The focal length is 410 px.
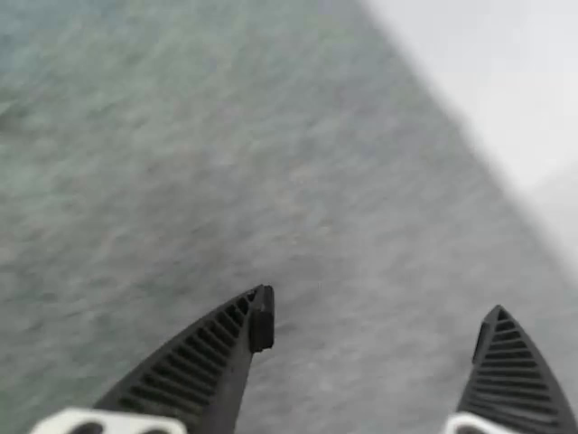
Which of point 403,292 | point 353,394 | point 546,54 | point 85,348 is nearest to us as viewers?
point 85,348

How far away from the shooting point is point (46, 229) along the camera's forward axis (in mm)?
202

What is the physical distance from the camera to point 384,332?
0.812ft

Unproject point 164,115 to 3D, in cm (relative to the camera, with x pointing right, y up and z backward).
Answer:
(-8.4, 6.6, -26.1)

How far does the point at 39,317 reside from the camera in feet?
0.603

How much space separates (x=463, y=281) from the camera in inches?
11.50

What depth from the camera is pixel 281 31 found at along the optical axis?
0.352 metres

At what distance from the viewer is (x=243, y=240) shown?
0.788ft

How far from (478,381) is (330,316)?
151mm

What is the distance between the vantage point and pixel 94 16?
0.910 feet

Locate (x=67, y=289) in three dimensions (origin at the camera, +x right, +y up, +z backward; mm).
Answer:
(-108, -34, -193)

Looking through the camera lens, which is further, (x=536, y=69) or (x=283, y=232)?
(x=536, y=69)

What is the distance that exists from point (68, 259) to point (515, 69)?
0.396 meters

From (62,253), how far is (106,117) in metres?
0.089

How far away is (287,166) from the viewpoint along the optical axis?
0.281 metres

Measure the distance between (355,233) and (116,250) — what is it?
0.148 metres

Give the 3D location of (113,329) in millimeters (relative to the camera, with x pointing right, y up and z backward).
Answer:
(-86, -53, -193)

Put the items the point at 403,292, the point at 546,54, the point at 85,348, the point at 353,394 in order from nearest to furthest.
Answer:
1. the point at 85,348
2. the point at 353,394
3. the point at 403,292
4. the point at 546,54

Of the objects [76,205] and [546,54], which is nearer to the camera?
[76,205]

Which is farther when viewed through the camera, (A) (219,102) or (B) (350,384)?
(A) (219,102)

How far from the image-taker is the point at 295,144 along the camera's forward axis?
29.4cm

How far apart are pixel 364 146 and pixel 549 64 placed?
190mm

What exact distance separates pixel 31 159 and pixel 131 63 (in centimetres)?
9.5
